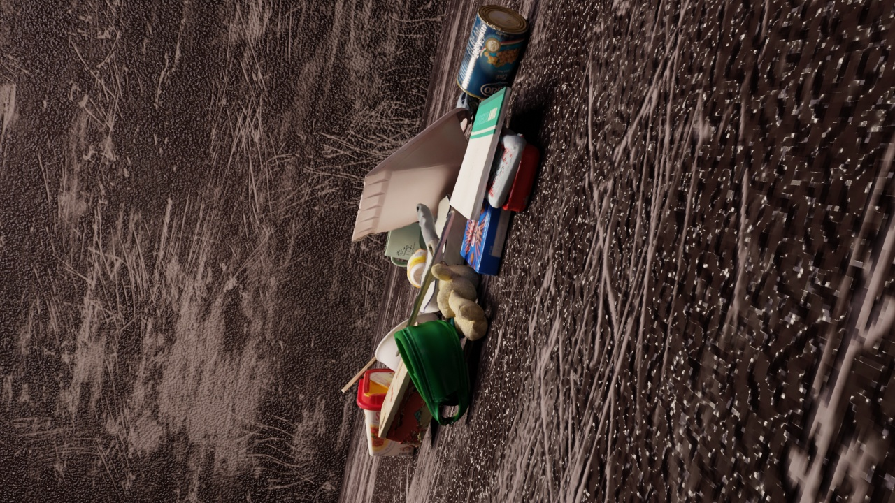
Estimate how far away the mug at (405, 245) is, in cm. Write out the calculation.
Endpoints: (384, 254), (424, 240)
True size ≈ 9.2 cm
Apparent size = sqrt((424 - 384)^2 + (254 - 240)^2) = 42 px
Focal length ≈ 640 px
Depth = focal length * true size / apparent size = 640 * 9.2 / 42 = 140.2 cm
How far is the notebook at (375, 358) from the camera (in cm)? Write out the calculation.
Endpoints: (403, 321), (344, 393)
True size ≈ 17.4 cm
Apparent size = sqrt((403 - 344)^2 + (393 - 321)^2) = 93 px
Depth = focal length * true size / apparent size = 640 * 17.4 / 93 = 119.7 cm
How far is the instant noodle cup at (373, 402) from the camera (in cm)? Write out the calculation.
Endpoints: (374, 369), (394, 456)
True size ≈ 15.4 cm
Apparent size = sqrt((394 - 374)^2 + (456 - 369)^2) = 89 px
Depth = focal length * true size / apparent size = 640 * 15.4 / 89 = 110.7 cm
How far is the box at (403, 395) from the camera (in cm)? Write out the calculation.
Endpoints: (405, 365), (379, 437)
True size ≈ 11.3 cm
Apparent size = sqrt((405 - 379)^2 + (437 - 365)^2) = 77 px
Depth = focal length * true size / apparent size = 640 * 11.3 / 77 = 93.9 cm
